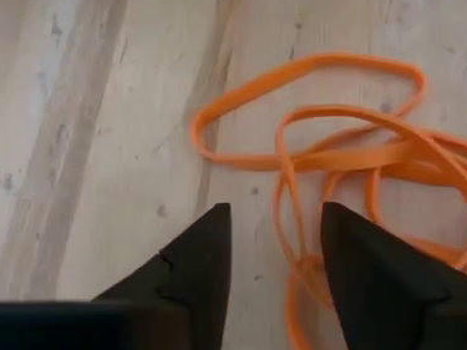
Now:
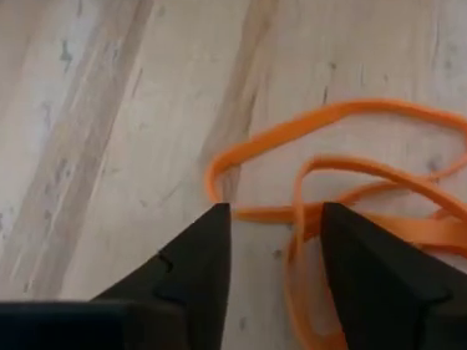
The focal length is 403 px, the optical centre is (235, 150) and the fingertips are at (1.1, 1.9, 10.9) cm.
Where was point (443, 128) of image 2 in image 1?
[395, 76]
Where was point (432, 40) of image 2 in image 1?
[385, 0]
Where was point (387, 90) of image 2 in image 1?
[347, 45]
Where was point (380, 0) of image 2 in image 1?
out of view
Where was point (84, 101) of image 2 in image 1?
[76, 70]
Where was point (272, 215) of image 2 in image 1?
[253, 160]
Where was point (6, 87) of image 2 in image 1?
[4, 62]
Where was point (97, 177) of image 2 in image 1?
[94, 137]
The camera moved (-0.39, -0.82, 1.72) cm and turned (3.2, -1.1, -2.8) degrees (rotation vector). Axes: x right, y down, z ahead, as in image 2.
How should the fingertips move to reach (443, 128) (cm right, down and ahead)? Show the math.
In image 1: (395, 76)
Lens distortion: small
Corrected for the turn = (395, 76) rotated by (-3.2, 1.1, 2.8) degrees = (406, 107)
Disparity in x = 406 − 443 = -37 px
Pixels from centre = 406 − 235 = 171 px
Depth = (focal length × move right − pixels from centre × move ahead) ÷ disparity = (403 × (-0.39) − 171 × 1.72) ÷ (-37) = (-157.17 − 294.12) ÷ (-37) = -451.29 ÷ (-37) = 12.2 cm
Right of the camera = (x − centre x) × depth ÷ focal length = (443 − 235) × 12.2 ÷ 403 = 6.3 cm
Down from the camera = (y − centre y) × depth ÷ focal length = (128 − 150) × 12.2 ÷ 403 = -0.7 cm
From the fingertips = (right, down, depth) − fingertips = (6.3, -0.7, 12.2) − (1.1, 1.9, 10.9) = (5.2, -2.6, 1.3) cm
Between the fingers? no
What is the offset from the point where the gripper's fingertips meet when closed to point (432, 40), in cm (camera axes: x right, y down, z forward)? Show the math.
In image 1: (385, 0)
Lens distortion: small
Corrected for the turn = (385, 0) rotated by (-3.2, 1.1, 2.8) degrees = (398, 32)
Disparity in x = 398 − 432 = -34 px
Pixels from centre = 398 − 235 = 163 px
Depth = (focal length × move right − pixels from centre × move ahead) ÷ disparity = (403 × (-0.39) − 163 × 1.72) ÷ (-34) = (-157.17 − 280.36) ÷ (-34) = -437.53 ÷ (-34) = 12.9 cm
Right of the camera = (x − centre x) × depth ÷ focal length = (432 − 235) × 12.9 ÷ 403 = 6.3 cm
Down from the camera = (y − centre y) × depth ÷ focal length = (40 − 150) × 12.9 ÷ 403 = -3.5 cm
From the fingertips = (right, down, depth) − fingertips = (6.3, -3.5, 12.9) − (1.1, 1.9, 10.9) = (5.2, -5.4, 2.0) cm
Between the fingers? no
